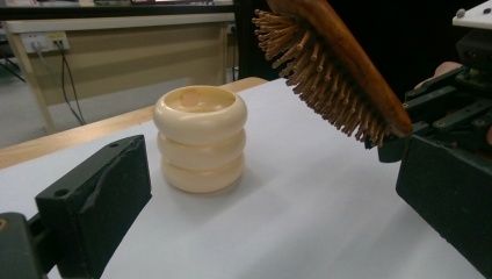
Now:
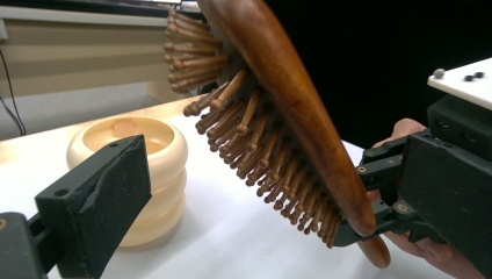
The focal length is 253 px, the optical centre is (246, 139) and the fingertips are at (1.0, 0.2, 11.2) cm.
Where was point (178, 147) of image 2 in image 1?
[238, 107]
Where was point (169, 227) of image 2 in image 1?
[233, 179]
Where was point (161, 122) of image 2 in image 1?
[223, 90]
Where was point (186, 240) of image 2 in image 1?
[248, 189]
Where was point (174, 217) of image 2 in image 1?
[237, 171]
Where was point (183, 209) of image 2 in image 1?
[243, 166]
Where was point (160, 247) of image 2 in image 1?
[227, 194]
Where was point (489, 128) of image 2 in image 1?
out of view
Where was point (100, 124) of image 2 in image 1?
[172, 94]
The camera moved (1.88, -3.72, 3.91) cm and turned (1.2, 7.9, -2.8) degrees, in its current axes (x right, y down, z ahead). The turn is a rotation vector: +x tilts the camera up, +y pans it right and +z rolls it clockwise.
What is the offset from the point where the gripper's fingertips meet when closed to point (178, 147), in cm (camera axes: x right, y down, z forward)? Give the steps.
Match in image 1: (238, 107)
Lens distortion: small
Corrected for the turn = (238, 107) rotated by (-1.2, -7.9, 2.8) degrees = (204, 111)
Shift in y = 111 - 147 = -36 px
Pixels from centre = 111 - 139 = -28 px
Depth = (focal length * move down - pixels from centre * move ahead) / shift = (253 * (-3.72) - (-28) * 3.91) / (-36) = (-941.16 - (-109.48)) / (-36) = -831.68 / (-36) = 23.1 cm
Right of the camera = (x - centre x) * depth / focal length = (178 - 246) * 23.1 / 253 = -6.2 cm
Down from the camera = (y - centre y) * depth / focal length = (147 - 139) * 23.1 / 253 = 0.7 cm
Offset = (right, down, depth) - fingertips = (-6.2, 0.7, 23.1) - (1.0, 0.2, 11.2) = (-7.2, 0.5, 11.9) cm
Would closing now pinch that exact spot? no
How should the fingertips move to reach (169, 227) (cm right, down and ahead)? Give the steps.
Match in image 1: (233, 179)
Lens distortion: small
Corrected for the turn = (233, 179) rotated by (-1.2, -7.9, 2.8) degrees = (195, 184)
Shift in y = 184 - 227 = -43 px
Pixels from centre = 184 - 139 = 45 px
Depth = (focal length * move down - pixels from centre * move ahead) / shift = (253 * (-3.72) - 45 * 3.91) / (-43) = (-941.16 - 175.95) / (-43) = -1117.11 / (-43) = 26.0 cm
Right of the camera = (x - centre x) * depth / focal length = (169 - 246) * 26.0 / 253 = -7.9 cm
Down from the camera = (y - centre y) * depth / focal length = (227 - 139) * 26.0 / 253 = 9.0 cm
Offset = (right, down, depth) - fingertips = (-7.9, 9.0, 26.0) - (1.0, 0.2, 11.2) = (-8.9, 8.8, 14.8) cm
Would closing now pinch that exact spot? no
